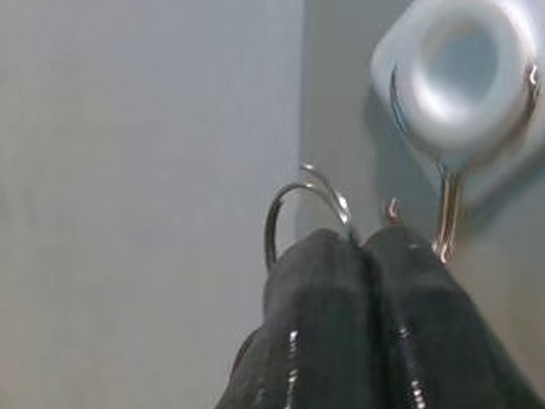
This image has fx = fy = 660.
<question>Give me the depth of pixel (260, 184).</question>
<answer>0.186 m from the camera.</answer>
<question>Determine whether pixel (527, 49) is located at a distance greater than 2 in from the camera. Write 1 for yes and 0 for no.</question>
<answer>1</answer>
